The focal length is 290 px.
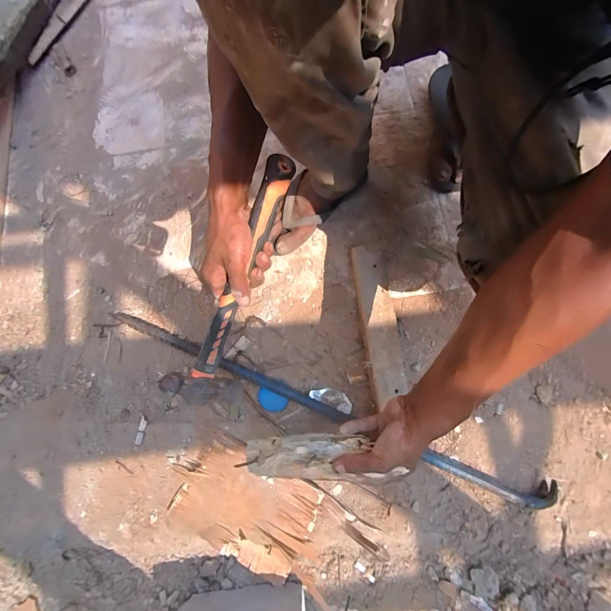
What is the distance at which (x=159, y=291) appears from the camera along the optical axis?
55.5 centimetres

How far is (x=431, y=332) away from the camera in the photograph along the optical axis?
54.1cm

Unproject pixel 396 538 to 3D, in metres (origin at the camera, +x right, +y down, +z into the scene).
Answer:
(0.148, 0.381, 0.477)

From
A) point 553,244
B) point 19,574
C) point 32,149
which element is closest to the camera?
point 553,244

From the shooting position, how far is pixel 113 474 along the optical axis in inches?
18.76

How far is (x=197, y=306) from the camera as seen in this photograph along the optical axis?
553mm

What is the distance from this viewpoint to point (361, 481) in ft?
1.26

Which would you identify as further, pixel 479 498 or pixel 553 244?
pixel 479 498

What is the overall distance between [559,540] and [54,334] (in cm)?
94.9

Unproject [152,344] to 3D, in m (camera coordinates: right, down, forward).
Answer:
(-0.289, 0.074, 0.541)

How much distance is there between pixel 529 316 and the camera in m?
0.25

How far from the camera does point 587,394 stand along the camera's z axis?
51.7 centimetres

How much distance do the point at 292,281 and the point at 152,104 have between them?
1.676ft

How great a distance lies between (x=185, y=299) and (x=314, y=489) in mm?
406

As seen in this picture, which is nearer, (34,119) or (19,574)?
(19,574)

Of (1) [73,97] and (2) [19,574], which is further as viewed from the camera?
(1) [73,97]

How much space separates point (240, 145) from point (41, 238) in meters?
0.50

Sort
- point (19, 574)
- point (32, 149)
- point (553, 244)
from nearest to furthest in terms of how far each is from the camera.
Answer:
point (553, 244) → point (19, 574) → point (32, 149)

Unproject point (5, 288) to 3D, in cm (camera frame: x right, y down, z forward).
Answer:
(-57.2, -3.2, 54.1)

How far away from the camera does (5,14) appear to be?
22.16 inches

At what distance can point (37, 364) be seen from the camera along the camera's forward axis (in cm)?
52.4

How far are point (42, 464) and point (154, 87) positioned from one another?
2.538 ft

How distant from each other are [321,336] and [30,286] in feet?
1.86
